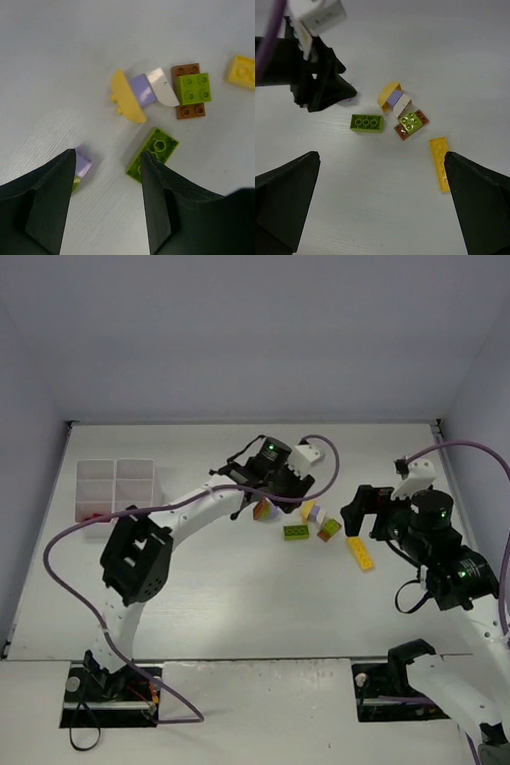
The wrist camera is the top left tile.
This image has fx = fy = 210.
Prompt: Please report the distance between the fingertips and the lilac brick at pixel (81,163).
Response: 7.7 centimeters

